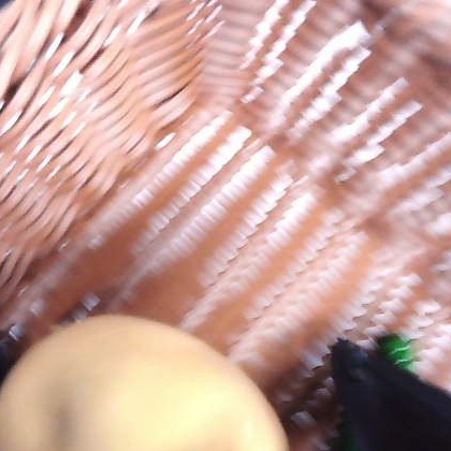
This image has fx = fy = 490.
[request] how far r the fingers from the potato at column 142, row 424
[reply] My estimate: 3.7 cm.
